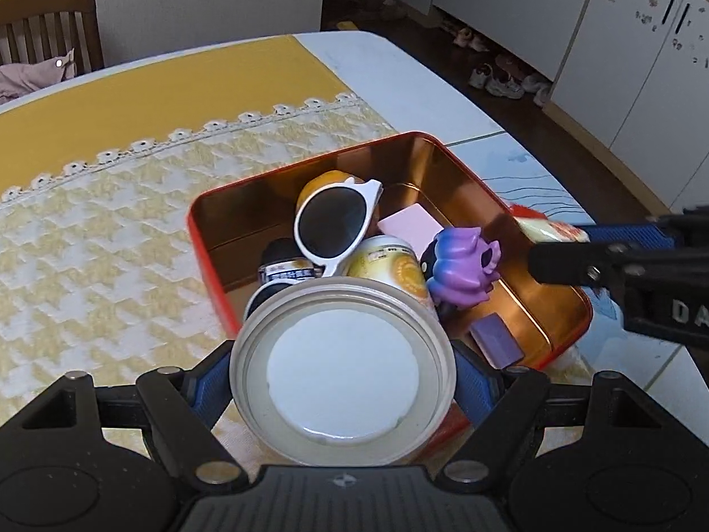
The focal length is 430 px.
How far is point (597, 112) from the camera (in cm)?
166.1
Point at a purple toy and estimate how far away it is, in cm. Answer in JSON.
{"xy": [462, 264], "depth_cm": 24.0}
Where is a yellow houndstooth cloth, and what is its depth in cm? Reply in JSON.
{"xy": [35, 278], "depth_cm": 25.9}
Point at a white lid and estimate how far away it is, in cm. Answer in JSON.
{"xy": [340, 373], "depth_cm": 13.3}
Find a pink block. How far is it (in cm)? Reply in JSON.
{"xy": [411, 224], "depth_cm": 30.5}
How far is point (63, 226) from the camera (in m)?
0.291
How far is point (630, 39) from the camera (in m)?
1.353
